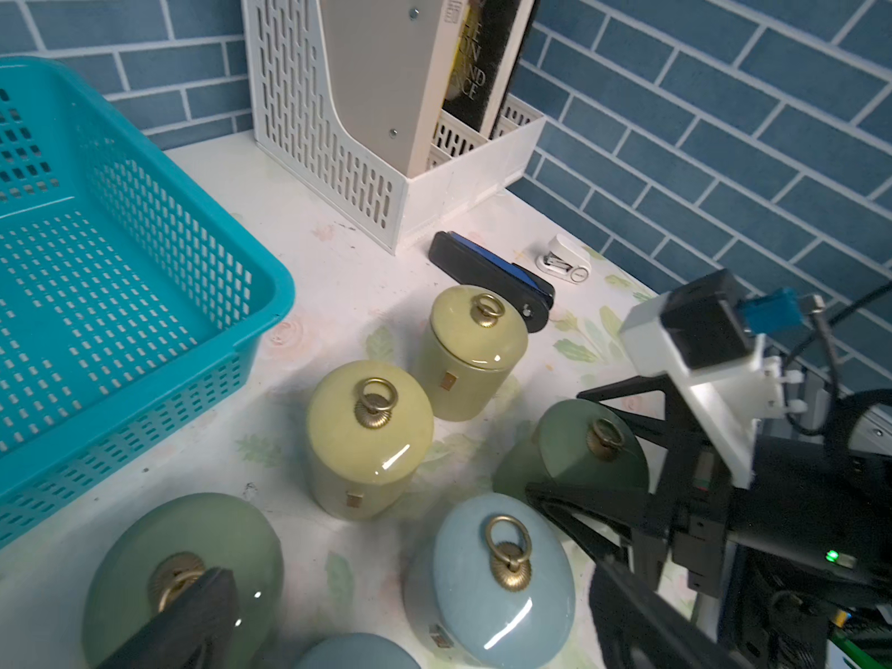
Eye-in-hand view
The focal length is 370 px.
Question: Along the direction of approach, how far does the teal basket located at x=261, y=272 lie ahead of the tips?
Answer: About 19.1 centimeters.

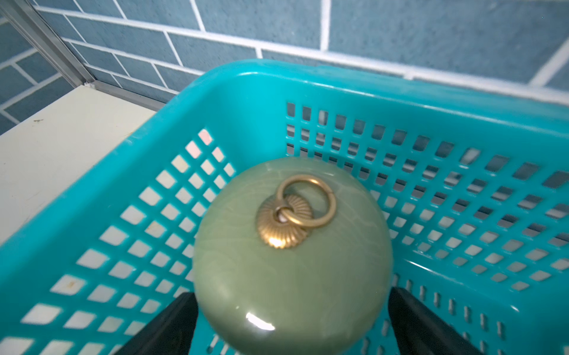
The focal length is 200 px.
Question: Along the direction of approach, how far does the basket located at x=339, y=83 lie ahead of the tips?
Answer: About 5.3 centimeters.

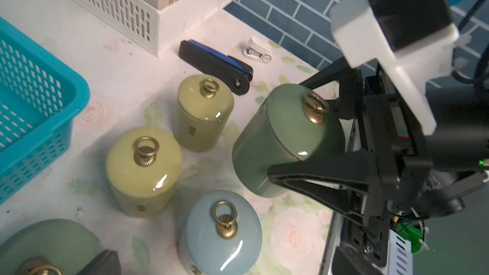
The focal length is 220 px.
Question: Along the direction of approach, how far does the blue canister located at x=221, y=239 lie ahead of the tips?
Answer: About 8.3 centimeters.

